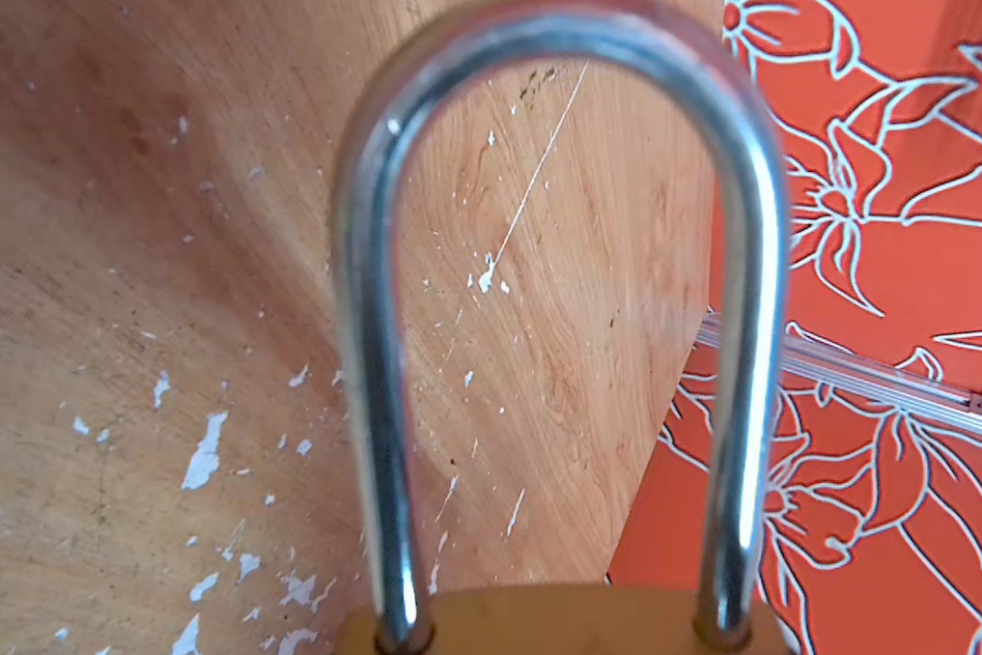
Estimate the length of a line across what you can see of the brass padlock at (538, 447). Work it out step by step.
Actual size ≈ 4.6 cm
Edges: (355, 447), (768, 449)
Apparent size = √((768 − 355)² + (449 − 447)²) = 413 px
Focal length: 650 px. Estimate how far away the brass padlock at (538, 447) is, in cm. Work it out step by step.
Distance from the camera = focal length × actual size ÷ apparent size = 650 × 4.6 ÷ 413 = 7.2 cm
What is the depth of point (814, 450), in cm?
85.9
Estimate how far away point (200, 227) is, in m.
0.152
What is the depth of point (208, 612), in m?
0.187
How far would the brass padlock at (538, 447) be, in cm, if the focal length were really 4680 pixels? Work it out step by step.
Distance from the camera = focal length × actual size ÷ apparent size = 4680 × 4.6 ÷ 413 = 52.1 cm
